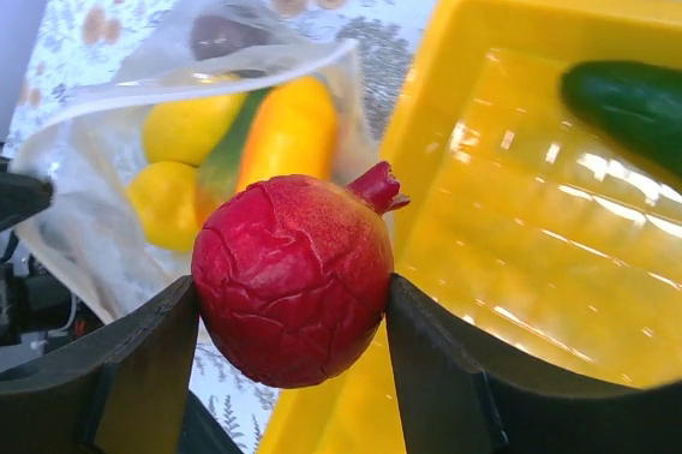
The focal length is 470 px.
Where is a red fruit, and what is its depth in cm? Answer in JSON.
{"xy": [293, 260], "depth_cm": 12.4}
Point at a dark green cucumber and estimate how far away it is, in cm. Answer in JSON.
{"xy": [627, 97], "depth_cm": 21.2}
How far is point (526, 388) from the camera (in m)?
0.063
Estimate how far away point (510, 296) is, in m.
0.269
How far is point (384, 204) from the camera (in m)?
0.149
